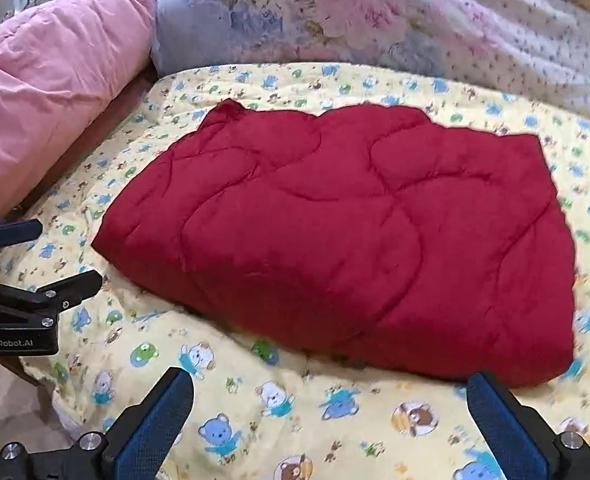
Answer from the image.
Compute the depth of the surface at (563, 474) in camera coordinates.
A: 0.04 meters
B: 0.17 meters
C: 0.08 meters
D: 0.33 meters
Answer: A
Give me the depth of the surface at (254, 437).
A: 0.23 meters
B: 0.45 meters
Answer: A
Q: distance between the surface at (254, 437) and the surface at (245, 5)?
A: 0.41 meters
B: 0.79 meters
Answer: B
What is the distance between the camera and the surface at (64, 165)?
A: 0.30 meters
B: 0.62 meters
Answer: B
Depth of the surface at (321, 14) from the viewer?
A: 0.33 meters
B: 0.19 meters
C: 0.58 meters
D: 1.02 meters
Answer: C
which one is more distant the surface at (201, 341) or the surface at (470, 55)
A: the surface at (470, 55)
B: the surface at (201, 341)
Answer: A
